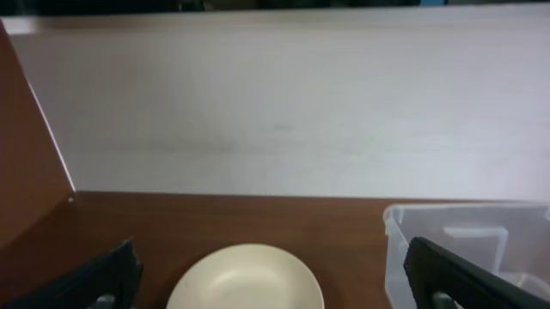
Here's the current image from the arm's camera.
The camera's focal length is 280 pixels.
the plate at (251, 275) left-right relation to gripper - Left.
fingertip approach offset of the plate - 0.24 m.
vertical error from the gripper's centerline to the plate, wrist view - Down: 0.30 m.
